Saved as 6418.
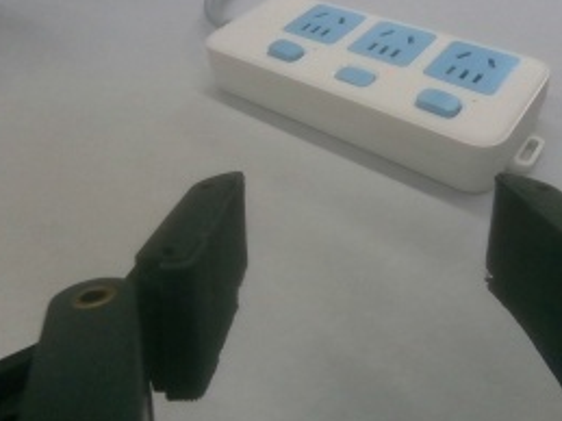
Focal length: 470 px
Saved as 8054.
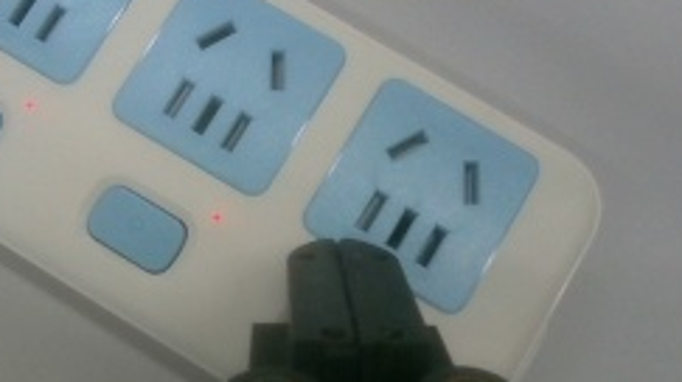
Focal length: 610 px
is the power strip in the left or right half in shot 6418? right
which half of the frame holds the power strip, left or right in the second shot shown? left
